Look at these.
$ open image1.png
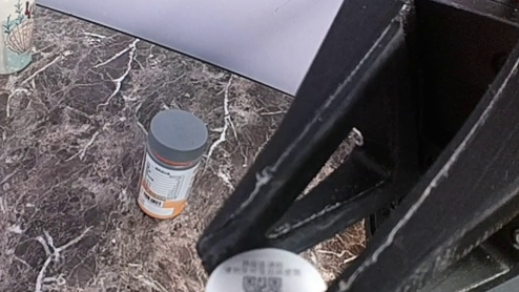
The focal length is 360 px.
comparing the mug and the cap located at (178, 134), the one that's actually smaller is the cap.
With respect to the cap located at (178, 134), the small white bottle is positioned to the right in the frame.
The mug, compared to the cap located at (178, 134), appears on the left side in the image.
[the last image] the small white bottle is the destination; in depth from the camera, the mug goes closer
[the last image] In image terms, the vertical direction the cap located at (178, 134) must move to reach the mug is up.
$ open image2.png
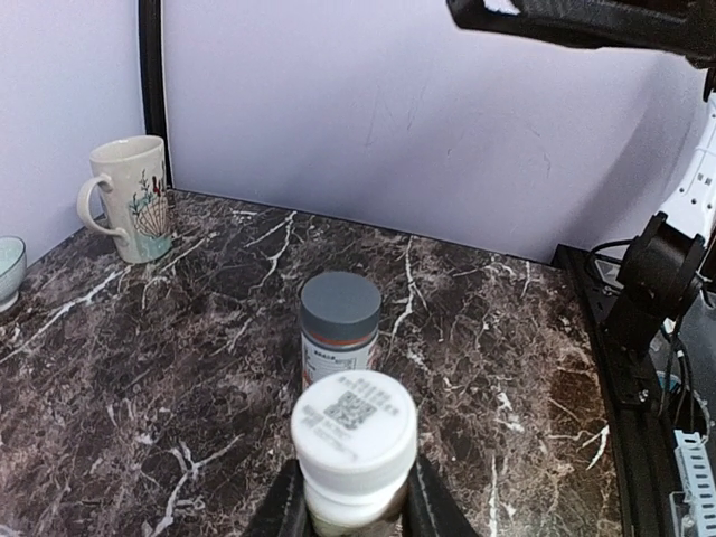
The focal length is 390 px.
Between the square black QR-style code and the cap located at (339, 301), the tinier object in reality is the square black QR-style code.
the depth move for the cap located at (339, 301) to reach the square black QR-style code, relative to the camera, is closer
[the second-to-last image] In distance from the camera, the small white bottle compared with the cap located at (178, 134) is closer.
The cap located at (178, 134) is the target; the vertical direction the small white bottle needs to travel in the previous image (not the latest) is up.
